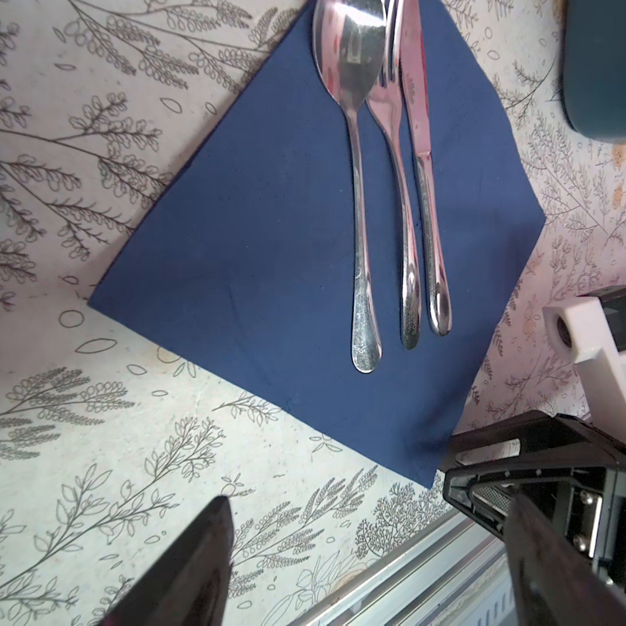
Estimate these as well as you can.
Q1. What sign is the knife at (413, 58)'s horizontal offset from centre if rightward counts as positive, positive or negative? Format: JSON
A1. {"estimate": "positive"}

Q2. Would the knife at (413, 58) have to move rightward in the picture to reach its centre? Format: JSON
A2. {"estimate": "no"}

